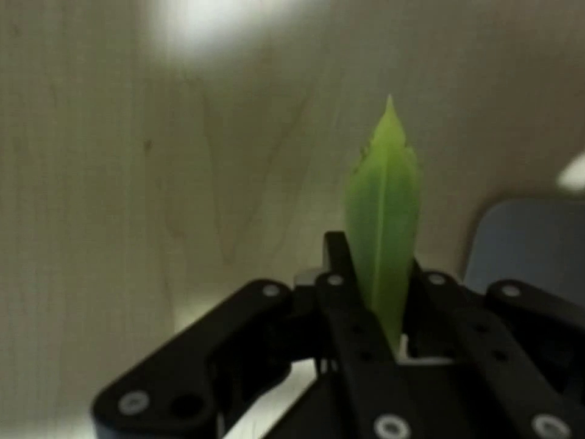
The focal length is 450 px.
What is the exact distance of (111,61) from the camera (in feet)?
0.574

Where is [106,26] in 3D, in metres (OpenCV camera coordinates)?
(-0.072, -0.074, 0.171)

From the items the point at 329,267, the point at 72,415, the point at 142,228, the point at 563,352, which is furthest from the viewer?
the point at 72,415

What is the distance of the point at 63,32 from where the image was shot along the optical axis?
169 mm

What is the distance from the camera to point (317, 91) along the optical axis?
19.2cm

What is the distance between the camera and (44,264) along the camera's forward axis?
199mm

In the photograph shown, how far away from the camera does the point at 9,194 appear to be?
18.6cm

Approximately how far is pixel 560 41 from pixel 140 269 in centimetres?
21.6

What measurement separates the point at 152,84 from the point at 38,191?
0.219ft

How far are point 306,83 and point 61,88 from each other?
0.099m

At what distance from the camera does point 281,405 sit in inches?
9.76

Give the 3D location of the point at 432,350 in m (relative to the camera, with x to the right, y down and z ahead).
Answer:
(0.039, 0.036, 0.124)

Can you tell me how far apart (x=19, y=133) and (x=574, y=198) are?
0.852ft

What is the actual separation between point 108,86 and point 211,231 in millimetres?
74

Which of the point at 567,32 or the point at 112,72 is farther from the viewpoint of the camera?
the point at 567,32

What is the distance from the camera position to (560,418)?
0.236ft

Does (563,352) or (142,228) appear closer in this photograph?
(563,352)

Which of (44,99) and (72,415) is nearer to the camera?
(44,99)

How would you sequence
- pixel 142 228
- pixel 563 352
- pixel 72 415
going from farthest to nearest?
pixel 72 415 > pixel 142 228 > pixel 563 352

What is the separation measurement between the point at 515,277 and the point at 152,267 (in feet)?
0.603

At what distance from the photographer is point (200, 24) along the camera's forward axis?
0.176 metres

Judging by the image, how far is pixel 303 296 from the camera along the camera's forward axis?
128 millimetres

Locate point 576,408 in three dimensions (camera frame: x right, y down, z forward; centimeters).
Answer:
(4.7, 3.1, 7.5)
